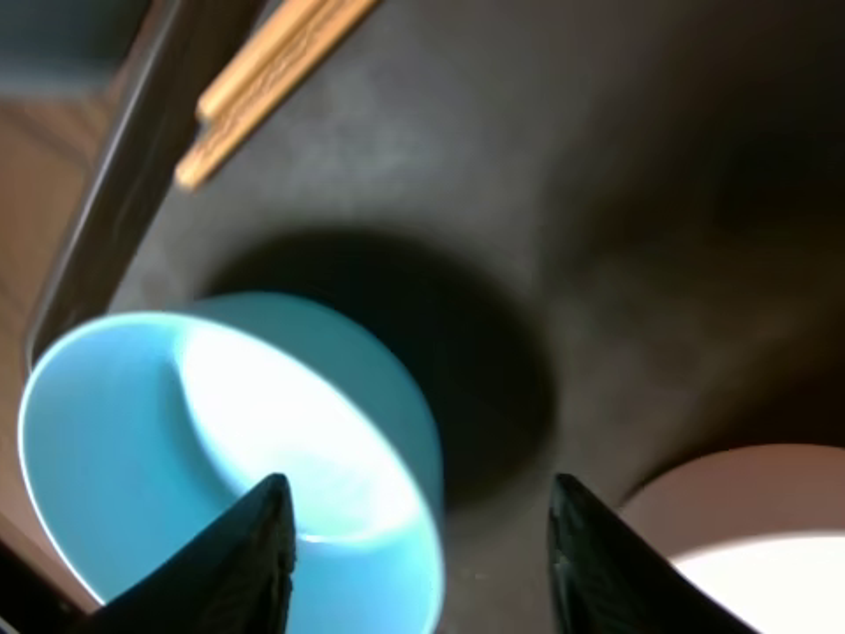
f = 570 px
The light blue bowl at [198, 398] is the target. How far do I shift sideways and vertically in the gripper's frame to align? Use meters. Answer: left: 0.072 metres and down: 0.033 metres
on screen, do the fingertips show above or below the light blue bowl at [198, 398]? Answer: below
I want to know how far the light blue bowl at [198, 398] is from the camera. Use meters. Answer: 0.189 metres
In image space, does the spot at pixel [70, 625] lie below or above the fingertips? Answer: below
